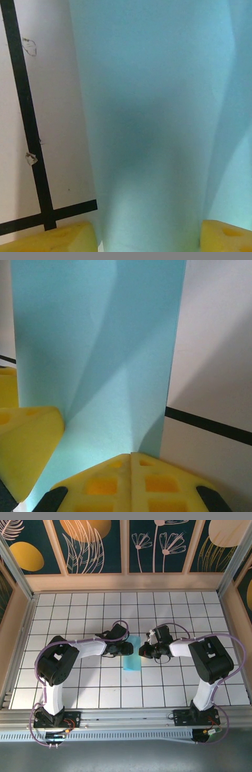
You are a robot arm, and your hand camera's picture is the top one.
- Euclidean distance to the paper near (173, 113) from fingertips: 4.6 cm
